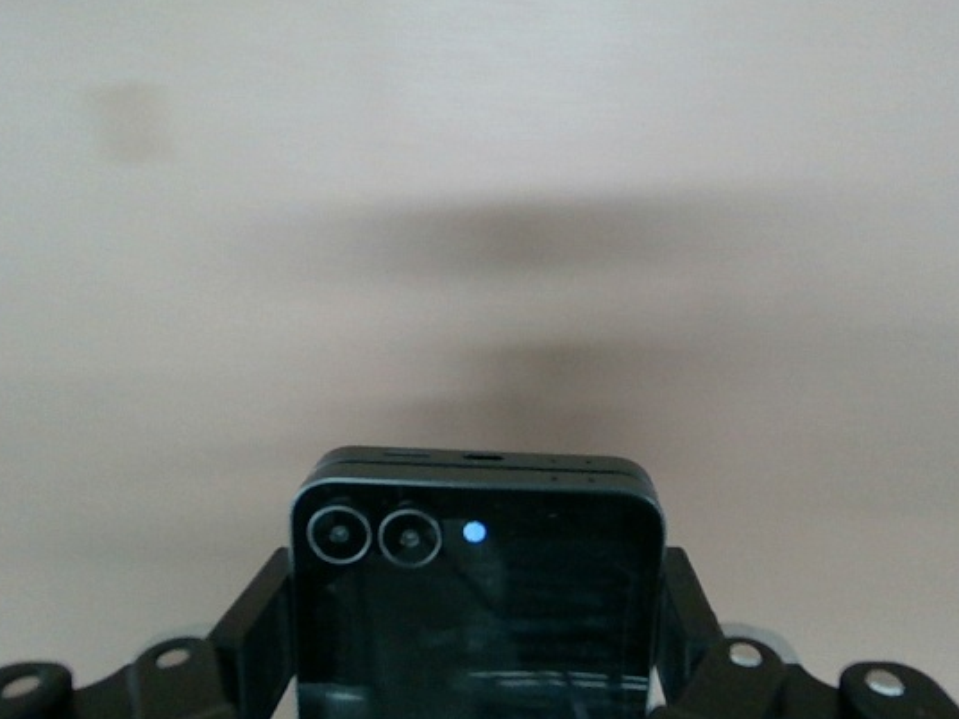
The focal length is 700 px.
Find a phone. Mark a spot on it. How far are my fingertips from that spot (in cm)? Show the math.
Where the fingertips would meet: pixel (479, 573), depth ≈ 16.4 cm
Phone: pixel (478, 589), depth ≈ 13.5 cm
Forward = object depth - fingertip depth = 13.5 - 16.4 = -2.9 cm
Right of the fingertips ≈ 0.2 cm
Down from the fingertips ≈ -0.8 cm
Total distance = sqrt(forward^2 + right^2 + down^2) = sqrt((-2.9)^2 + 0.2^2 + (-0.8)^2) = 3.0 cm
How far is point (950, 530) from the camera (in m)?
0.322
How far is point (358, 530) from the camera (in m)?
0.133
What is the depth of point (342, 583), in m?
0.135
